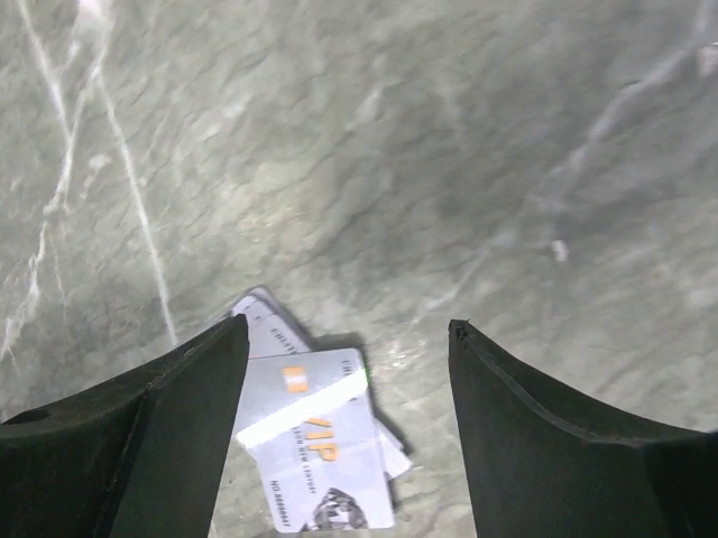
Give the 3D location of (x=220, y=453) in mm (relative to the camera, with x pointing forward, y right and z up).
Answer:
(122, -35, -46)

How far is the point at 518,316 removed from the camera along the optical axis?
182 mm

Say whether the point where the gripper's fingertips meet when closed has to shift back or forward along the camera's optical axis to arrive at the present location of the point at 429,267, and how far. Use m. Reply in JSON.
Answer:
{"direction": "forward", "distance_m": 0.032}

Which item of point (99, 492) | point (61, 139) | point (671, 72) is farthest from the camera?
point (61, 139)

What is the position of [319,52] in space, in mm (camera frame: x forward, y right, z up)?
(165, -14, 74)

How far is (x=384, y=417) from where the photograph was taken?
20.3cm

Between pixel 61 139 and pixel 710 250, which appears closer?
pixel 710 250

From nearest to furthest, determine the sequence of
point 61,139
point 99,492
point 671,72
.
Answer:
point 99,492 < point 671,72 < point 61,139

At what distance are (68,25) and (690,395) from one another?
0.267 meters

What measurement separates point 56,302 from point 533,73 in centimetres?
20.8

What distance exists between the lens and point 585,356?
18.3 cm

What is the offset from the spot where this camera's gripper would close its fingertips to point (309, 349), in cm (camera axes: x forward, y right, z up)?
(4.7, -1.6, -1.4)

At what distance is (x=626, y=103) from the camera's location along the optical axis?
0.514 feet

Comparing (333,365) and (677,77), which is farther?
(333,365)

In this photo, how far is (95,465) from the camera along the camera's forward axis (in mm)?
67

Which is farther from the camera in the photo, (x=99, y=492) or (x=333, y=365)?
(x=333, y=365)

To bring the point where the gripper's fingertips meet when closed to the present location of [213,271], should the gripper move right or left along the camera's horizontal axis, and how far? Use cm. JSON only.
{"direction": "left", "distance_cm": 5.3}

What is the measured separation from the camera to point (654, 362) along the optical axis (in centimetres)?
18.0

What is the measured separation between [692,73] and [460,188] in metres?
0.080

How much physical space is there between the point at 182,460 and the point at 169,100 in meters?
0.132

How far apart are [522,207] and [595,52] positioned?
0.054m

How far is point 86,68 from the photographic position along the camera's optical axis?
0.581ft

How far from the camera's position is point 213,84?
6.80 inches

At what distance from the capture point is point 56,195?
0.193 meters

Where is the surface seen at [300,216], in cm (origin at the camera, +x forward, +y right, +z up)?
(18.2, -2.2, 1.9)

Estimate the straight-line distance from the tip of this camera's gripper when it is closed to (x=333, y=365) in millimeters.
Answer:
51

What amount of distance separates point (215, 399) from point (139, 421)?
1.55 inches
